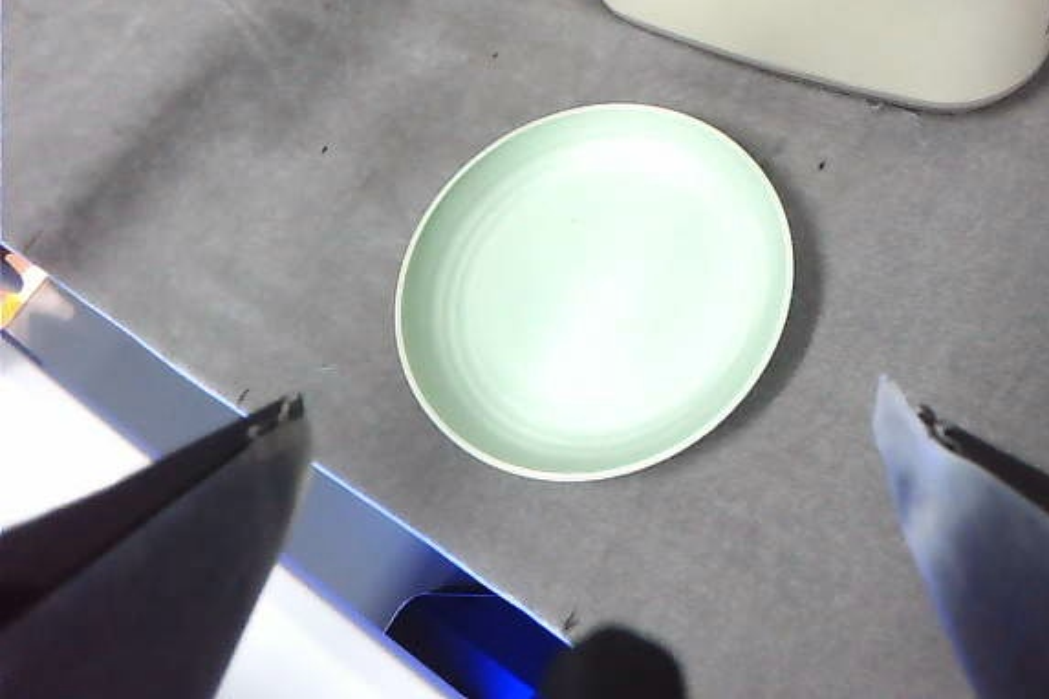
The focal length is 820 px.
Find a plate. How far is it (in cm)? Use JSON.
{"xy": [592, 297], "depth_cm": 41.1}
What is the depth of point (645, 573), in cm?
35.5
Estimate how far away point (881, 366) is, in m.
0.367
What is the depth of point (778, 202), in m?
0.386
